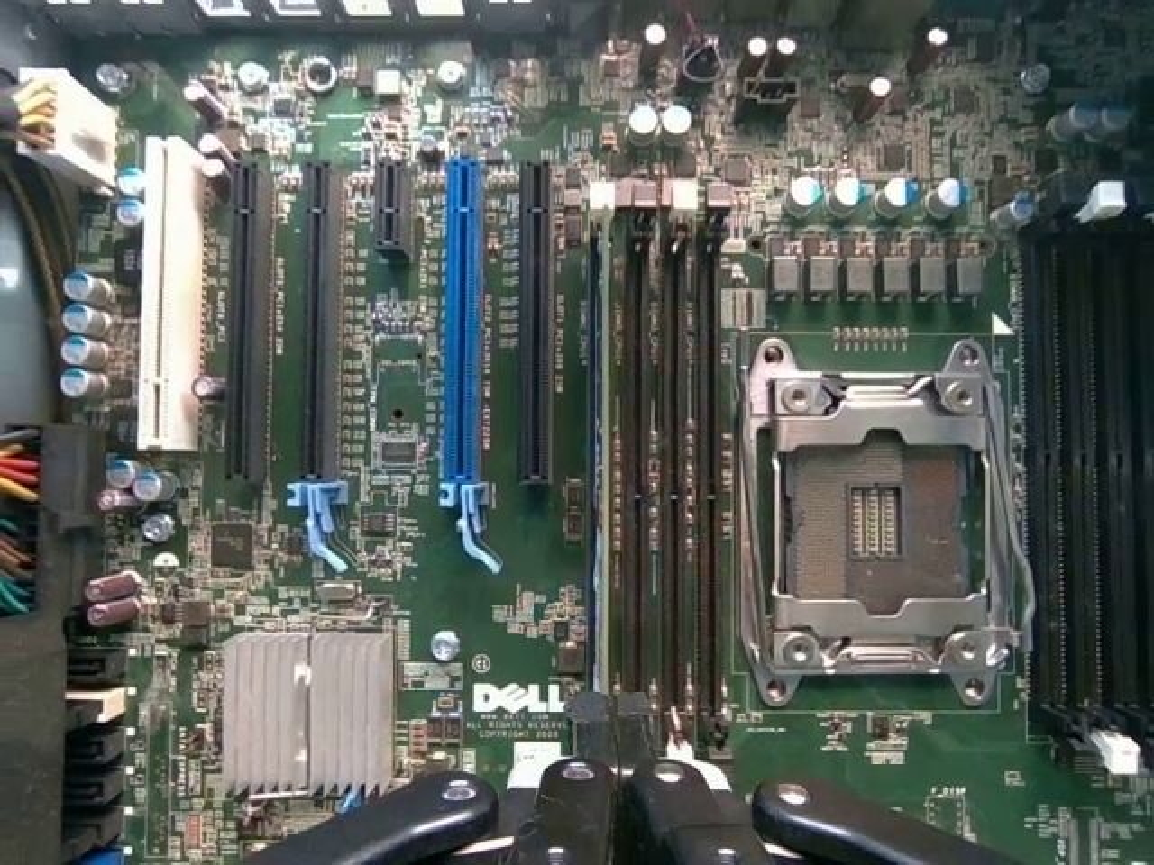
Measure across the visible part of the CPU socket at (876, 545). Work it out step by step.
True span ~ 8.3 cm
Endpoints: (876, 373), (876, 673)
Span in the image = 673 - 373 = 300 px
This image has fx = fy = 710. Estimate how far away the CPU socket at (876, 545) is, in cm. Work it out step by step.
Distance = focal length * true span / span in the image = 710 * 8.3 / 300 = 19.6 cm
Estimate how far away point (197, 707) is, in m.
0.201
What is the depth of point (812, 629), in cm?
19.6
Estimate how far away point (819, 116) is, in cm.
20.7
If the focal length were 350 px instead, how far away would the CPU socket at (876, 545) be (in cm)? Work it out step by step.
Distance = focal length * true span / span in the image = 350 * 8.3 / 300 = 9.7 cm
